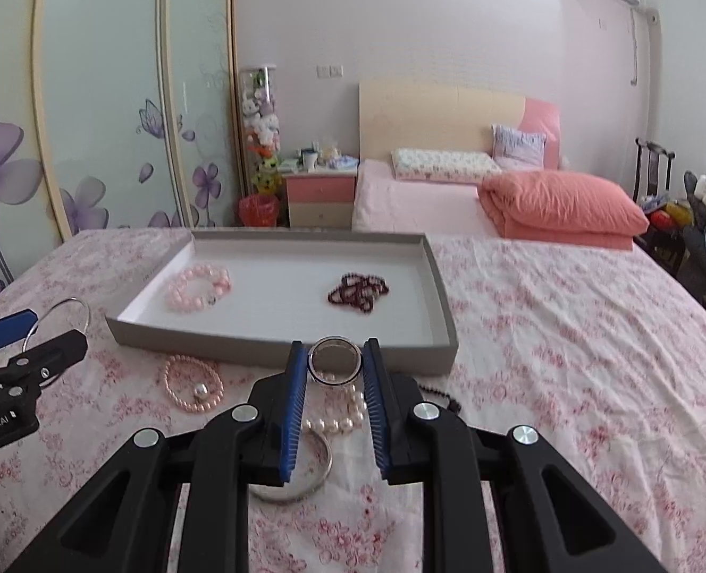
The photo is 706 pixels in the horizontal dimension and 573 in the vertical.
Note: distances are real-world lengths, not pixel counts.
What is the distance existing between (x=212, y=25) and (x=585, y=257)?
224.7cm

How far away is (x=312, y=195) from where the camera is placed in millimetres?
1998

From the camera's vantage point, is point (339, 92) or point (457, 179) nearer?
point (457, 179)

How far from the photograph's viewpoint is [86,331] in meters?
0.28

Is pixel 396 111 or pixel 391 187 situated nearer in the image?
pixel 391 187

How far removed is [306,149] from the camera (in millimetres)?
2076

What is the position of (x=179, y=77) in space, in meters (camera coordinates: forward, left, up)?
(1.269, 0.888, 1.076)

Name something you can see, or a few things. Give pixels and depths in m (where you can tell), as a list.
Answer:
- wide silver bangle [291, 476]
- small silver ring [335, 360]
- white pearls [336, 425]: 0.213 m

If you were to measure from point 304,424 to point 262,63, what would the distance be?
2.38m

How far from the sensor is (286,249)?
0.42m

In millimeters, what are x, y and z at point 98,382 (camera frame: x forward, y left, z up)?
(226, 232, -94)

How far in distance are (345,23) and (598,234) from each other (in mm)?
1965

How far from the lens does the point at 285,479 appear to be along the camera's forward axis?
2.61 inches

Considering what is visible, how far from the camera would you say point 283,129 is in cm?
209.7

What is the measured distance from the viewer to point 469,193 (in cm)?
161.2

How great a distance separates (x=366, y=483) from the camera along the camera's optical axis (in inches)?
7.09

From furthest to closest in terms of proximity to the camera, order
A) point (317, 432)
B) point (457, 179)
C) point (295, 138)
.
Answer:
point (295, 138), point (457, 179), point (317, 432)

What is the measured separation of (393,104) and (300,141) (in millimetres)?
704
